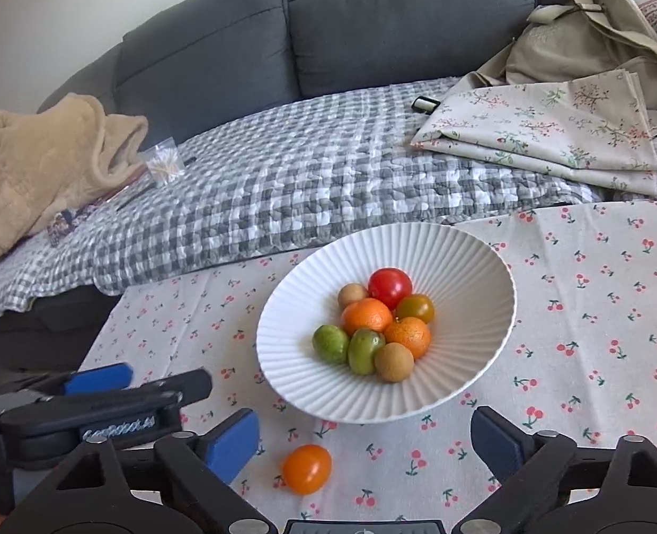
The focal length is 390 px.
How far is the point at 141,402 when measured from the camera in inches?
6.49

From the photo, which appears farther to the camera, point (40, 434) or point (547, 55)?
point (547, 55)

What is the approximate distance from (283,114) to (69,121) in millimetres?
716

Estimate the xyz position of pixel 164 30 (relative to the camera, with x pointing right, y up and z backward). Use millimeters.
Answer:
(-495, 712, -949)

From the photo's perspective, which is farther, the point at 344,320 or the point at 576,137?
the point at 576,137

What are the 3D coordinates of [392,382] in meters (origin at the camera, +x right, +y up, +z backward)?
(0.046, -0.083, -0.274)

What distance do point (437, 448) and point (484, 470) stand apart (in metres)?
0.04

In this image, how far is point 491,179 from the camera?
40.8 cm

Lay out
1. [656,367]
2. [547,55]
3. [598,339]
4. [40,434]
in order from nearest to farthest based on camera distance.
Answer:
[40,434] → [656,367] → [598,339] → [547,55]

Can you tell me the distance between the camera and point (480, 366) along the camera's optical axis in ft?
0.77

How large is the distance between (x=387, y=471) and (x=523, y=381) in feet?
0.40

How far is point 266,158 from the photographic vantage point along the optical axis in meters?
0.59

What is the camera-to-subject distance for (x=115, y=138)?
0.94 metres

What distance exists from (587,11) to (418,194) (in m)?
0.49

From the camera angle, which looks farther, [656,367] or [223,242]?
[223,242]

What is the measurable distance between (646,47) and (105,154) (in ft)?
3.88

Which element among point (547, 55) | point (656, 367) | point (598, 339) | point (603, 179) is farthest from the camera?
point (547, 55)

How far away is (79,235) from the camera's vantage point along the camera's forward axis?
0.74 m

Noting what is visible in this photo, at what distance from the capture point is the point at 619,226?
0.32 m

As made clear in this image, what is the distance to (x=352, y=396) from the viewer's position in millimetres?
268

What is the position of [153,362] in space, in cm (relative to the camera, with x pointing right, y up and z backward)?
(-20.6, -10.5, -42.1)

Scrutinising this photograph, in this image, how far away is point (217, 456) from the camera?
9.7 cm

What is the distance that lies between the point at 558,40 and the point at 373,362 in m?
0.64
